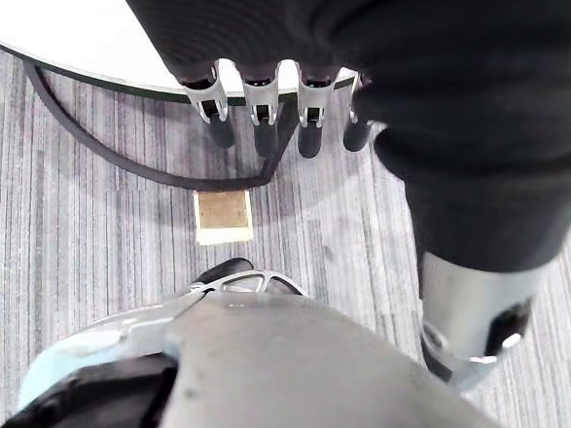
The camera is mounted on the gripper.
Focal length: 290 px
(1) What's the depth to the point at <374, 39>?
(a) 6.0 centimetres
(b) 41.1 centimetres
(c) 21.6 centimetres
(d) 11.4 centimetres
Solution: a
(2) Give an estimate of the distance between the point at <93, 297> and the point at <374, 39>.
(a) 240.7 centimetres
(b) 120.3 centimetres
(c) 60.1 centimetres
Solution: c
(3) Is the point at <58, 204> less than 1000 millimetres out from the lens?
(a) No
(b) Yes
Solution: b
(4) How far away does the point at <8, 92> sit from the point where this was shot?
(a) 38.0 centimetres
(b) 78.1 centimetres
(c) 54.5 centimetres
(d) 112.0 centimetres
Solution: c
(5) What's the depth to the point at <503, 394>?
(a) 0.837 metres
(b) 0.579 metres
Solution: b
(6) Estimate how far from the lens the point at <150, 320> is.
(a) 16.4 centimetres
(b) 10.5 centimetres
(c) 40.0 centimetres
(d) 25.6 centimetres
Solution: b
